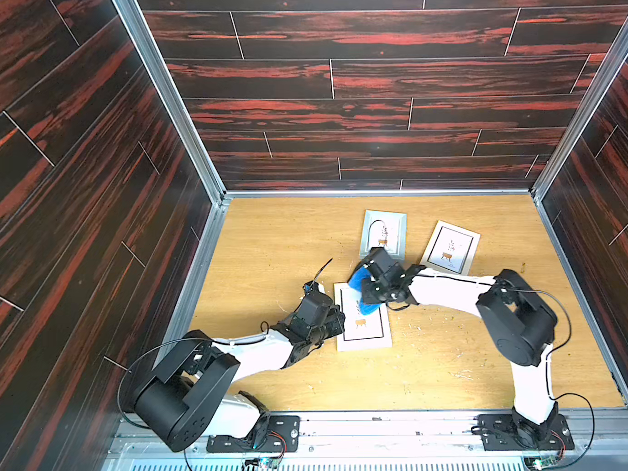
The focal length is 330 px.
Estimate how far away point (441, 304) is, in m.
0.634
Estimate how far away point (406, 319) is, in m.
0.931
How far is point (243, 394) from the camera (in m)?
0.671
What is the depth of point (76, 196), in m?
0.649
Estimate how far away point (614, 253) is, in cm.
89.0
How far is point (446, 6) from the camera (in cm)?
77.0
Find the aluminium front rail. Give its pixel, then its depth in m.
(347, 440), 0.751 m
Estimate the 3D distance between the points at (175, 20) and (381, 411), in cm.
106.2
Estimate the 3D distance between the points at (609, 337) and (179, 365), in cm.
104.1
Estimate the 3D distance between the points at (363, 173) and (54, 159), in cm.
81.5
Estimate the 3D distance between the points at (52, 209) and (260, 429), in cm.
56.1
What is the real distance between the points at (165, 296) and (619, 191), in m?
1.262
